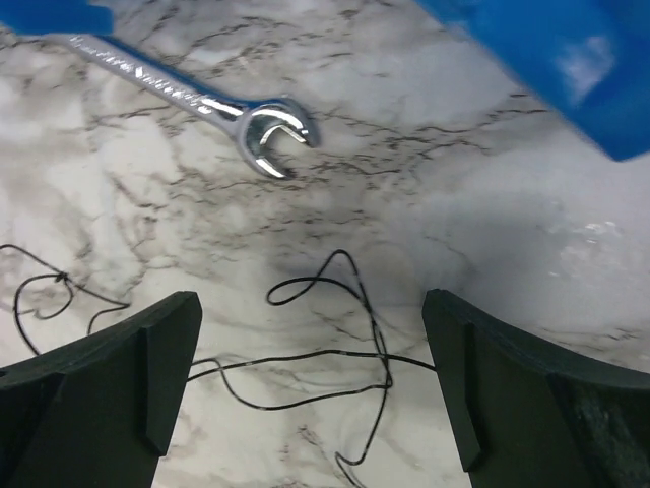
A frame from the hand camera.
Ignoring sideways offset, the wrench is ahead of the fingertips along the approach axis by 51 mm.
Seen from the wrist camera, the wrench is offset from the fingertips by 23 mm to the left.
